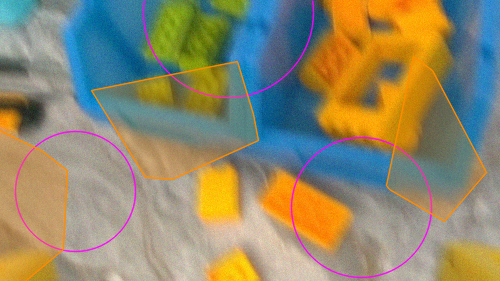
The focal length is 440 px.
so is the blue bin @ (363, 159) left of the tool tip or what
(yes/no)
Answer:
no
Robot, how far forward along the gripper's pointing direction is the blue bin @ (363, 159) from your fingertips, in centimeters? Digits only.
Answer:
18.2
